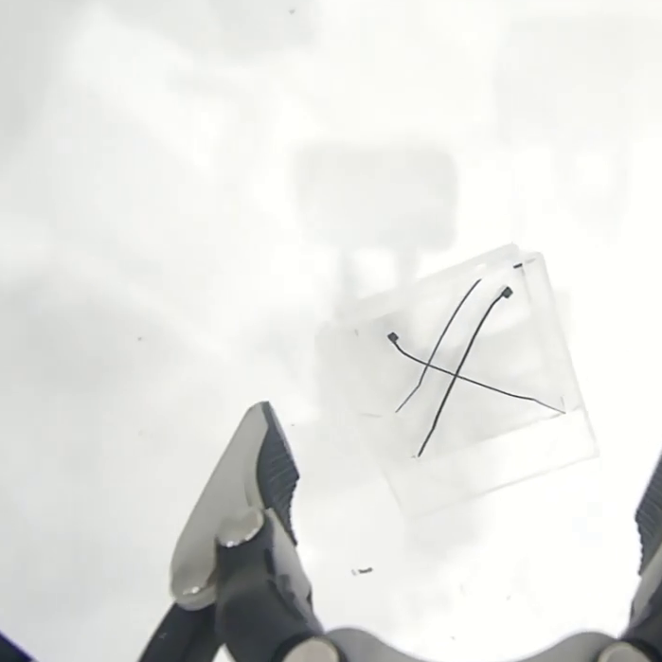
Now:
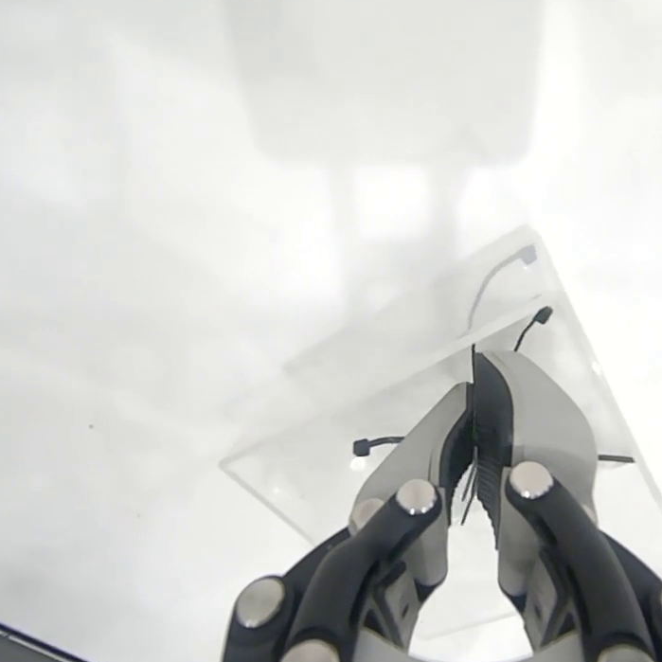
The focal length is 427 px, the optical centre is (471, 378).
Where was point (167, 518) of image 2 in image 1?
[169, 439]
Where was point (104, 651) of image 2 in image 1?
[22, 608]
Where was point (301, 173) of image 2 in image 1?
[367, 188]
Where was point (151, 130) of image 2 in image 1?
[284, 148]
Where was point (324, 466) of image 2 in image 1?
[322, 398]
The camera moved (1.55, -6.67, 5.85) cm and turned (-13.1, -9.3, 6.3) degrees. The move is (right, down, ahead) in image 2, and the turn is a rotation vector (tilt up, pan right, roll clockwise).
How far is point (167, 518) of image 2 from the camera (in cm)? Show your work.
In image 1: (169, 439)
Lens distortion: small
Without the rotation = (169, 439) rotated by (13.1, 9.3, -6.3) degrees = (268, 366)
Parallax in y = 366 - 518 = -152 px
Pixels from centre = 366 - 378 = -12 px
Depth = (focal length * move down - pixels from centre * move ahead) / parallax = (427 * (-6.67) - (-12) * 5.85) / (-152) = (-2848.09 - (-70.2)) / (-152) = -2777.89 / (-152) = 18.3 cm
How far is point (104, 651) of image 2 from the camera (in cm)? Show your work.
In image 1: (22, 608)
Lens distortion: small
Without the rotation = (22, 608) rotated by (13.1, 9.3, -6.3) degrees = (194, 508)
Parallax in y = 508 - 651 = -143 px
Pixels from centre = 508 - 378 = 130 px
Depth = (focal length * move down - pixels from centre * move ahead) / parallax = (427 * (-6.67) - 130 * 5.85) / (-143) = (-2848.09 - 760.5) / (-143) = -3608.59 / (-143) = 25.2 cm
